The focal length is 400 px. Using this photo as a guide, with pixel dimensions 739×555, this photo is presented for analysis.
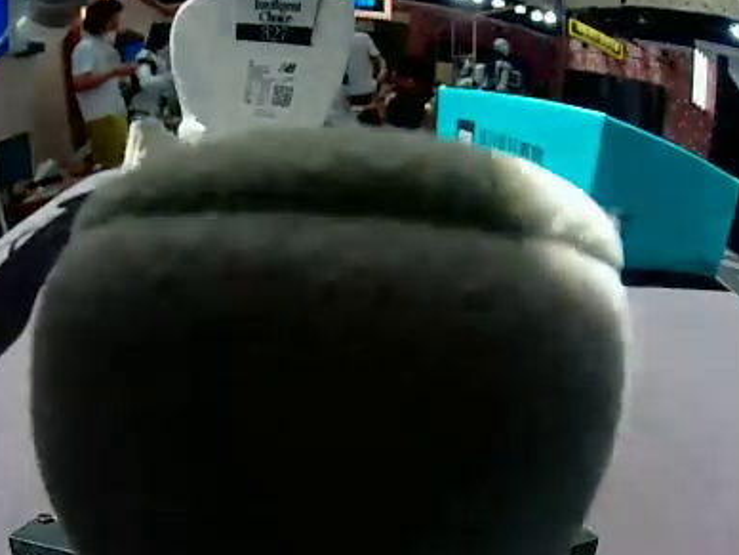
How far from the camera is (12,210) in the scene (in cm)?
177.1

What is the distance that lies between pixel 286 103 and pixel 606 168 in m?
0.278

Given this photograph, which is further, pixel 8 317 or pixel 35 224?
pixel 35 224

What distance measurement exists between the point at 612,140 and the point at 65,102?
176.10 inches

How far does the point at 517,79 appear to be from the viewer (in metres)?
3.990

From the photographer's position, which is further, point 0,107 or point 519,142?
point 0,107

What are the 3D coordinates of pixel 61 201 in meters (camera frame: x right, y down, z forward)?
(-0.485, -0.151, 0.507)

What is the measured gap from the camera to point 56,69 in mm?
2666

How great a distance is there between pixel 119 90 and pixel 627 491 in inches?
111.12

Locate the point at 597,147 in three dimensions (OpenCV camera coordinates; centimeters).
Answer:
(19.3, -11.6, 28.9)

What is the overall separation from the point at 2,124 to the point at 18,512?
3884 millimetres

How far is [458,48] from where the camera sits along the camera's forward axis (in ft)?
16.305

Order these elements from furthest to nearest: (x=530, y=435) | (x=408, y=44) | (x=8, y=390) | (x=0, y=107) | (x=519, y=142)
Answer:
(x=408, y=44), (x=0, y=107), (x=519, y=142), (x=8, y=390), (x=530, y=435)

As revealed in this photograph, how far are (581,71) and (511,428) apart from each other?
5.941 metres

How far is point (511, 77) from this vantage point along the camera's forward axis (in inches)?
156.77

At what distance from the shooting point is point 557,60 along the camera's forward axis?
4408 millimetres

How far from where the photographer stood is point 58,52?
2.624 meters

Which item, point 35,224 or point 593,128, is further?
point 35,224

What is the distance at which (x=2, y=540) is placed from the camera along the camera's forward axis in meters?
0.076

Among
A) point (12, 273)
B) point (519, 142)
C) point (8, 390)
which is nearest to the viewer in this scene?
point (8, 390)

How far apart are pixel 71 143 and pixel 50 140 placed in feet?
0.980

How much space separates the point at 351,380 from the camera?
0.034 m

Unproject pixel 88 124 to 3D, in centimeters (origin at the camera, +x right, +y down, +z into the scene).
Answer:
(-165.9, -105.3, 193.2)
